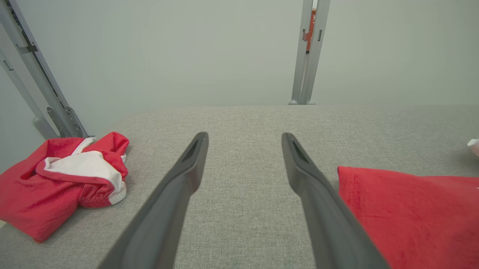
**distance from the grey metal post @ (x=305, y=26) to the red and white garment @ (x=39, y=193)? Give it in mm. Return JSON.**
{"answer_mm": 728}

